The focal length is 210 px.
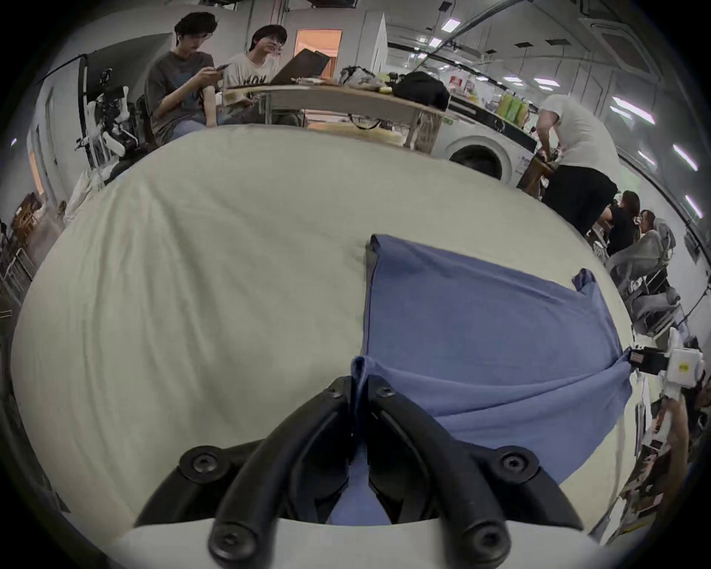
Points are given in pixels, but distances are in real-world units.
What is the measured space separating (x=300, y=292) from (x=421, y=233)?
0.186 m

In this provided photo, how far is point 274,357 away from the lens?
0.485ft

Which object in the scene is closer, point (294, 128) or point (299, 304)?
point (299, 304)

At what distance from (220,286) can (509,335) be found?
1.008 ft

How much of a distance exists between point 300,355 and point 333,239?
0.452 ft

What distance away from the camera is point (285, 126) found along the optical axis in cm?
61.1

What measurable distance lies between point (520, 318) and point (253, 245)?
33.0cm

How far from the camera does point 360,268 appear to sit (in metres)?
0.218

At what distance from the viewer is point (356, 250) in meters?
0.233

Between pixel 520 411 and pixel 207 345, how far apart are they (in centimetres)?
27.9

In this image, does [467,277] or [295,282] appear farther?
[467,277]

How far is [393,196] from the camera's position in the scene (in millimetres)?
335

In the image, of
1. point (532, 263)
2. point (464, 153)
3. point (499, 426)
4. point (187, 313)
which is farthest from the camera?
point (464, 153)

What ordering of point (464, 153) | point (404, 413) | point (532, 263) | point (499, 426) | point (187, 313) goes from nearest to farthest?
point (404, 413) → point (499, 426) → point (187, 313) → point (532, 263) → point (464, 153)

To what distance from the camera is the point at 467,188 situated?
1.546ft

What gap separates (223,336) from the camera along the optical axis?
0.148 m

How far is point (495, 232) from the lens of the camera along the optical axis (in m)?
0.342

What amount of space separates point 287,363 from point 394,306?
0.350ft

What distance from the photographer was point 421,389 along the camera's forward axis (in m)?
0.141

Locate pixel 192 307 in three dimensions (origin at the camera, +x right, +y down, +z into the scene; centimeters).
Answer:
(-14.9, 2.0, 15.4)

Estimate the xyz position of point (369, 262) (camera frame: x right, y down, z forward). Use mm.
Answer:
(14, -24, 225)

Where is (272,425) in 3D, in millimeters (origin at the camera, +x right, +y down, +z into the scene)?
(-58, 97, 118)
